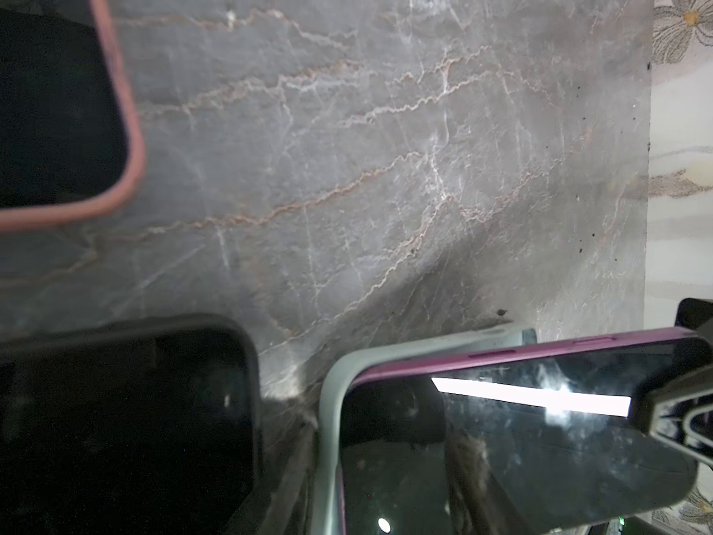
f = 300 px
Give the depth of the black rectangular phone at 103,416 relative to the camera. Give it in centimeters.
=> Approximately 6.2 centimeters.
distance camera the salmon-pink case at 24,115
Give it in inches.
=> Somewhere near 2.1 inches.
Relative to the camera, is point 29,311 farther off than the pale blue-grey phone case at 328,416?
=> No
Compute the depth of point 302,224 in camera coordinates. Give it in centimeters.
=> Estimated at 9.5 centimeters.
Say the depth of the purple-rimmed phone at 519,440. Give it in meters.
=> 0.101 meters from the camera.
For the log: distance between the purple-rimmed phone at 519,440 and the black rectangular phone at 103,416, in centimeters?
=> approx 11.7 centimeters
